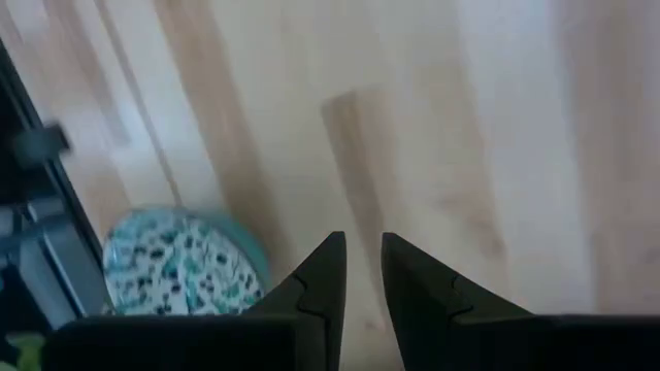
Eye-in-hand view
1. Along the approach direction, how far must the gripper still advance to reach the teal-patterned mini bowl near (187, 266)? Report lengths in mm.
113
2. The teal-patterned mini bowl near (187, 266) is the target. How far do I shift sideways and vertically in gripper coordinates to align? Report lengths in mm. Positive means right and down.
[-116, 83]
